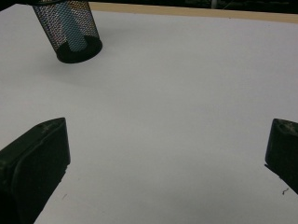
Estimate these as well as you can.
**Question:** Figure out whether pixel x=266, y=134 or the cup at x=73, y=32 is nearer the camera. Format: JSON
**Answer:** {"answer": "pixel x=266, y=134"}

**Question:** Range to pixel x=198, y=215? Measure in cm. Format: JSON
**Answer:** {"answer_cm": 16.5}

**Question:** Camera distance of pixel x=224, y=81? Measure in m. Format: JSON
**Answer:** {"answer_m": 0.267}

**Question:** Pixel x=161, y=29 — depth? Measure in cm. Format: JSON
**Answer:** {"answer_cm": 38.0}

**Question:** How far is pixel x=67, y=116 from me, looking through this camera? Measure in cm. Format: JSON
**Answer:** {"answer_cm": 25.8}

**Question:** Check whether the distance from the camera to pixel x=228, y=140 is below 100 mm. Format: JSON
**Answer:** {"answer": false}

